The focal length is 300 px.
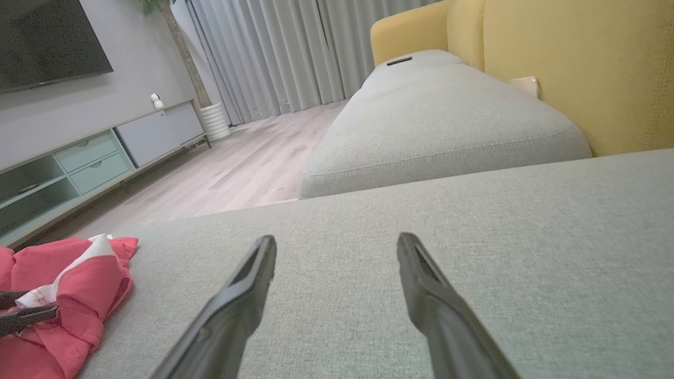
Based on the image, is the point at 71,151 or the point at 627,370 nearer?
the point at 627,370

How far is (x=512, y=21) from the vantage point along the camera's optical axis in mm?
966

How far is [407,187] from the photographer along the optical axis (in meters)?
0.381

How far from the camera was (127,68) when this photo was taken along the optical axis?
273.1 cm

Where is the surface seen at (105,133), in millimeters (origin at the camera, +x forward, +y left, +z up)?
(2060, 1590, 388)

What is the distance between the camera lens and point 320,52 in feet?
11.836

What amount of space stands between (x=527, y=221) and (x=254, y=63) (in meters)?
4.044

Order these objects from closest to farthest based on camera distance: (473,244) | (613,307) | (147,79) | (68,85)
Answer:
(613,307), (473,244), (68,85), (147,79)

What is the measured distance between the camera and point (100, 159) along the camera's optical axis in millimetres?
1993

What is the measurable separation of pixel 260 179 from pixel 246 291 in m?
1.749

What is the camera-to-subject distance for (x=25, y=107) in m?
1.901

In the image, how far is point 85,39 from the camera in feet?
7.501

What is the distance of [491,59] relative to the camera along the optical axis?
124.8cm

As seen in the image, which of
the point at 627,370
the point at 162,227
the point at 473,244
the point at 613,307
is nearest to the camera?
the point at 627,370

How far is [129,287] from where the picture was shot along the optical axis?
29.2 centimetres

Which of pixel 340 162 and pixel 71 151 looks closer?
pixel 340 162

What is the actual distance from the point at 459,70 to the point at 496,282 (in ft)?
3.878

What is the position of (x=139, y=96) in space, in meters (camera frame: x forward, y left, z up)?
(2.807, 1.821, 0.854)

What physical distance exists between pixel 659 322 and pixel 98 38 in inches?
134.40

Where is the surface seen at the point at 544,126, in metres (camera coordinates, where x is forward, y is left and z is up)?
(0.543, -0.367, 0.111)

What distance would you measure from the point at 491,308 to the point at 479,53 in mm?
1547

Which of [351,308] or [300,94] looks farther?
[300,94]
